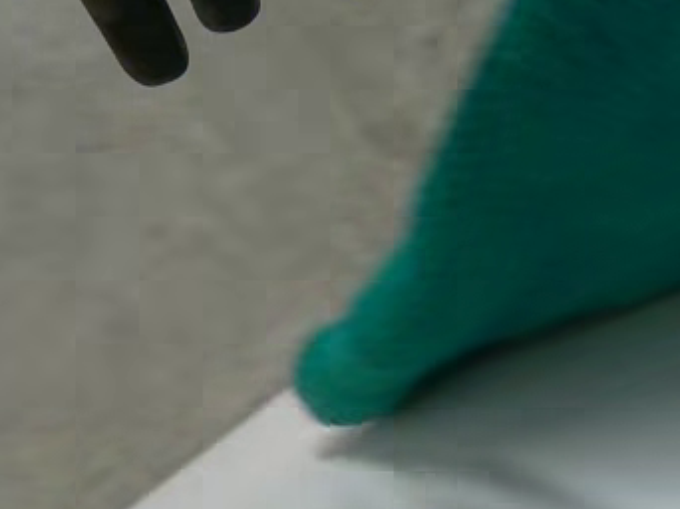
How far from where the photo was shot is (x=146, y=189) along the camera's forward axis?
545 mm

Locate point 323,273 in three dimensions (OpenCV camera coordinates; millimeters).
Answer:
(-11, 14, 579)

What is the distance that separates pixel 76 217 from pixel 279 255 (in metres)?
0.133

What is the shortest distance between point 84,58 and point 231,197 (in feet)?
0.420

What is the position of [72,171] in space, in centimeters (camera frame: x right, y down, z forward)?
(-16.9, -5.3, 53.2)

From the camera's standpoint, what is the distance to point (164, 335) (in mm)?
549

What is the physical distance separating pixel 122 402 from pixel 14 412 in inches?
2.46

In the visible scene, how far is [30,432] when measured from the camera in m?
0.526

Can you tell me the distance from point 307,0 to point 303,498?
35.7cm

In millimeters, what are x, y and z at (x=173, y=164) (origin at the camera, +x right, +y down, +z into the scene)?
(-110, -61, 550)

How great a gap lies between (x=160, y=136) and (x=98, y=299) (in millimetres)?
115

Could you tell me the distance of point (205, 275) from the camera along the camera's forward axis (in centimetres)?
55.6

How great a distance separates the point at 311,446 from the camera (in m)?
0.438

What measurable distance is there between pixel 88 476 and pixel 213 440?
0.080m

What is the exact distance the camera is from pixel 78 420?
21.01 inches

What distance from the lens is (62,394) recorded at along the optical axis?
53.1cm

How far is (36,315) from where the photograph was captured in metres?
0.527

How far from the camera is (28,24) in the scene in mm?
525
